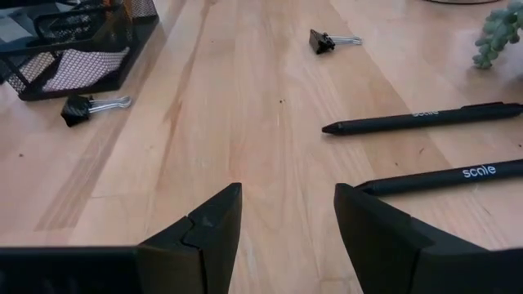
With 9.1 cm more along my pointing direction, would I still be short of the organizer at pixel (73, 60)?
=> Yep.
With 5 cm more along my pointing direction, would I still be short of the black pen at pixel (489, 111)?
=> Yep.
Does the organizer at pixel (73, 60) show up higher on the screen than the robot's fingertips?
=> Yep.
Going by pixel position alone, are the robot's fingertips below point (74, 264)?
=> Nope.
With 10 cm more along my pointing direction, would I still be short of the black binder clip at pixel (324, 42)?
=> Yep.
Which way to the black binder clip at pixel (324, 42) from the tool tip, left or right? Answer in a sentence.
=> In the photo, the black binder clip at pixel (324, 42) is found to the right of the gripper.
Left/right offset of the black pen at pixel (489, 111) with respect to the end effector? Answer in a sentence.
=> The left/right displacement of the black pen at pixel (489, 111) relative to the tool tip is 15.1 cm right.
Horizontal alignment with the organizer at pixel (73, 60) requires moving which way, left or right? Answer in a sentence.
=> To center on the organizer at pixel (73, 60), the arm must translate left.
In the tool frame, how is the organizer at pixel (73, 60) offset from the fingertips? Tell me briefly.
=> It's 22.5 cm left, 4.5 cm up and 21.6 cm forward.
